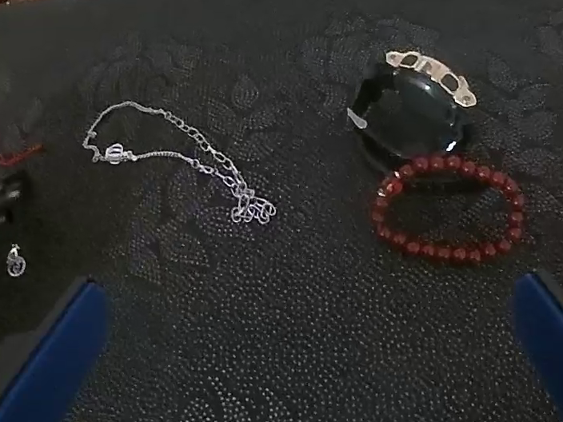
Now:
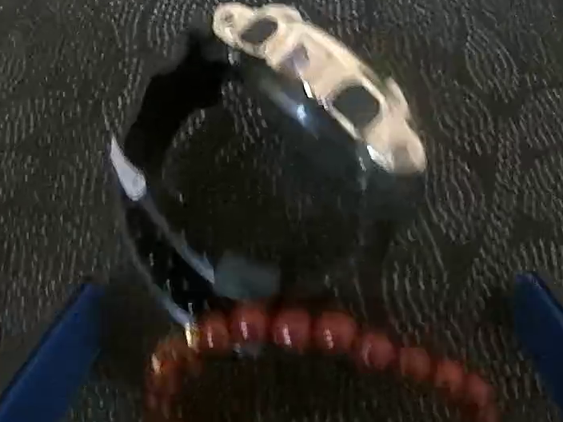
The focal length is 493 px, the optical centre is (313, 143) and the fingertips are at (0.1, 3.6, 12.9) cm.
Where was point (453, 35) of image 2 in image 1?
[480, 63]
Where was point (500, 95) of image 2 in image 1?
[507, 89]
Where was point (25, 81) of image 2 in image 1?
[261, 98]
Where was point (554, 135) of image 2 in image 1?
[537, 104]
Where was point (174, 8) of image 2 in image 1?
[340, 60]
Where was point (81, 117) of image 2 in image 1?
[304, 113]
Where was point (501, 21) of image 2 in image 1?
[505, 54]
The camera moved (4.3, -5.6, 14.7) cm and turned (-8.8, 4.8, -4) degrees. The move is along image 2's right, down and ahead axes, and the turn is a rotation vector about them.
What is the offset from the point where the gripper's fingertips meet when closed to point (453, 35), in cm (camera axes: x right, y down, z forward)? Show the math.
Match in image 1: (480, 63)
Lens distortion: small
Without the rotation = (480, 63) rotated by (8.8, -4.8, 4) degrees = (448, -3)
Shift in y = -3 - 35 = -38 px
Pixels from centre = -3 - 143 = -146 px
Depth = (focal length * move down - pixels from centre * move ahead) / shift = (493 * (-5.6) - (-146) * 14.7) / (-38) = (-2760.8 - (-2146.2)) / (-38) = -614.6 / (-38) = 16.2 cm
Right of the camera: about 4.8 cm
Down from the camera: about -3.7 cm
From the fingertips = (right, down, depth) - fingertips = (4.8, -3.7, 16.2) - (0.1, 3.6, 12.9) = (4.7, -7.3, 3.3) cm
If I closed now, would that point be between the fingertips? no
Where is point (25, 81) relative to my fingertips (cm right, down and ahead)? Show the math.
Match in image 1: (261, 98)
Lens distortion: too large to triangulate
Depth: about 14.4 cm
Right of the camera: about -9.6 cm
Down from the camera: about -2.1 cm
From the fingertips = (right, down, depth) - fingertips = (-9.6, -2.1, 14.4) - (0.1, 3.6, 12.9) = (-9.7, -5.7, 1.5) cm
If I closed now, would that point be between the fingertips? no
